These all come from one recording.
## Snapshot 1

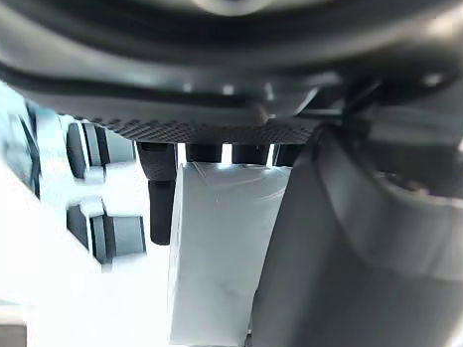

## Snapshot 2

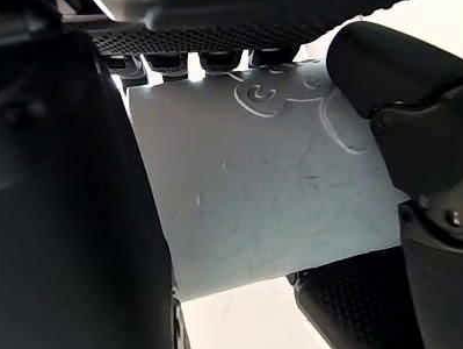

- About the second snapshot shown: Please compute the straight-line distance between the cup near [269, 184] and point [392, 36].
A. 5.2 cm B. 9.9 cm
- A. 5.2 cm
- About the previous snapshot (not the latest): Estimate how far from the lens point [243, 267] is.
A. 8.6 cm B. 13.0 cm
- A. 8.6 cm
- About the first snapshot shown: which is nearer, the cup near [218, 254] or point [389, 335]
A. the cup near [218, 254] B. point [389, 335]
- B. point [389, 335]
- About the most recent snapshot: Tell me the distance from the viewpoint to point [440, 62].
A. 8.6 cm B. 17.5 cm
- A. 8.6 cm
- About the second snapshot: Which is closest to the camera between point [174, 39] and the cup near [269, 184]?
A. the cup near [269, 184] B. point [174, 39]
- B. point [174, 39]
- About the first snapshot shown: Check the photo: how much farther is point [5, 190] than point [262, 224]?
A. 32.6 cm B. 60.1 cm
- A. 32.6 cm
